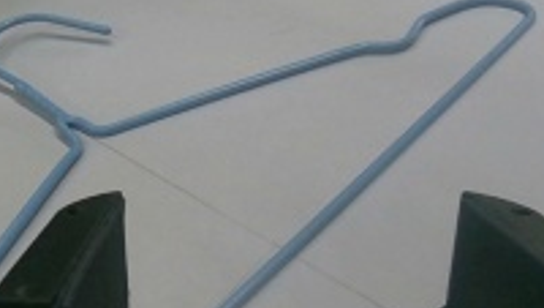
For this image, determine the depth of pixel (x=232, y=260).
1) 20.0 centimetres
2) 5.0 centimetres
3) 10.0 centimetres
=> 1
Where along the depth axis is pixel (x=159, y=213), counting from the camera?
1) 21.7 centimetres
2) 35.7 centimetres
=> 1
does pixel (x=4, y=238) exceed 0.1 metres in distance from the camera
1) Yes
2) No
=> 1
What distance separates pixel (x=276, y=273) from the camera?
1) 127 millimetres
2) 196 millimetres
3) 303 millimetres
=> 2
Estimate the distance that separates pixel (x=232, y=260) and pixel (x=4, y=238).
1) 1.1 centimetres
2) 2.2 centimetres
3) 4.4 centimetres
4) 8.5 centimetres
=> 4
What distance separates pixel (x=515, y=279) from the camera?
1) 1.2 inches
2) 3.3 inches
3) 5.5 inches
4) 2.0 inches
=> 2
